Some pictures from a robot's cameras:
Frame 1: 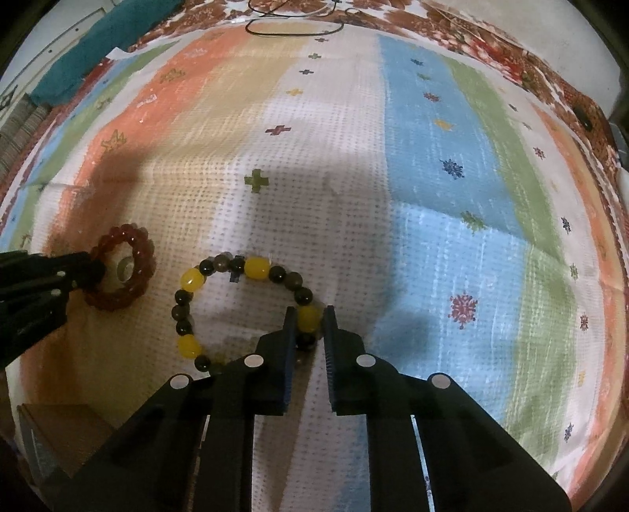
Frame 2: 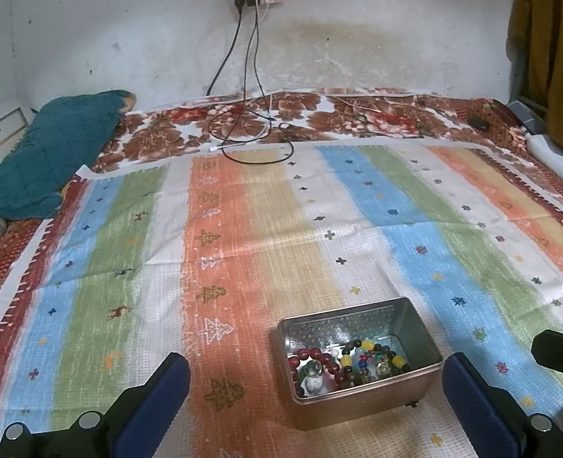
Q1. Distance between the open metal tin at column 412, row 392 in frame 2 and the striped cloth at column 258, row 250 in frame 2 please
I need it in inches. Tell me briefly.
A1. Approximately 12.2 inches.

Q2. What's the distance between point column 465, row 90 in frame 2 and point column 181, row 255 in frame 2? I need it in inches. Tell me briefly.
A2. Estimated: 53.7 inches.

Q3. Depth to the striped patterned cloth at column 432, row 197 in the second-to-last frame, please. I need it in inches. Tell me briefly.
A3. About 6.0 inches from the camera.

